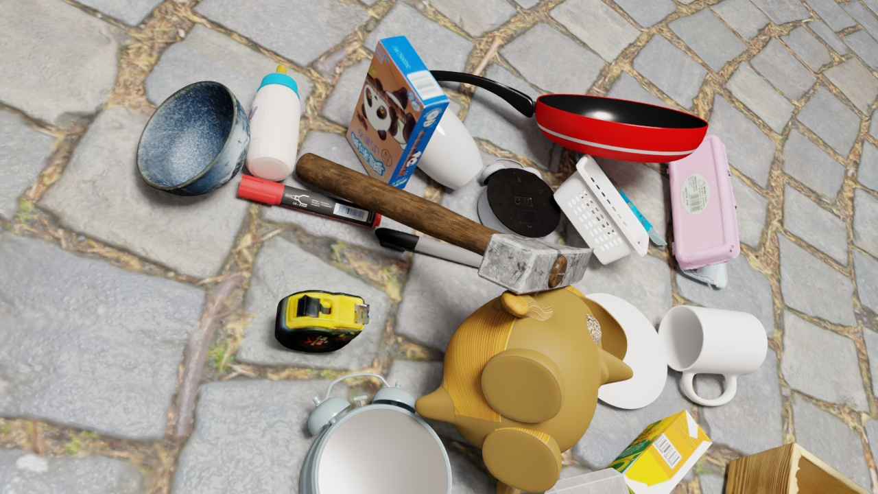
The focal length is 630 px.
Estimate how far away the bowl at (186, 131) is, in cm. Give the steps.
Endpoints: (193, 83), (193, 196)
True size ≈ 10.8 cm
Apparent size = 196 - 83 = 113 px
Distance = focal length · true size / apparent size = 630 · 10.8 / 113 = 60.2 cm
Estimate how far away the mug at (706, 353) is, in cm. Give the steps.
Endpoints: (660, 343), (768, 343)
True size ≈ 12.3 cm
Apparent size = 768 - 660 = 108 px
Distance = focal length · true size / apparent size = 630 · 12.3 / 108 = 71.8 cm
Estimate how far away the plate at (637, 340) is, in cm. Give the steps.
Endpoints: (616, 296), (630, 410)
True size ≈ 12.8 cm
Apparent size = √((630 - 616)² + (410 - 296)²) = 115 px
Distance = focal length · true size / apparent size = 630 · 12.8 / 115 = 70.1 cm
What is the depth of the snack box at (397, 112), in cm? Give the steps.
Endpoints: (415, 50), (370, 176)
True size ≈ 13.9 cm
Apparent size = √((415 - 370)² + (176 - 50)²) = 134 px
Distance = focal length · true size / apparent size = 630 · 13.9 / 134 = 65.4 cm
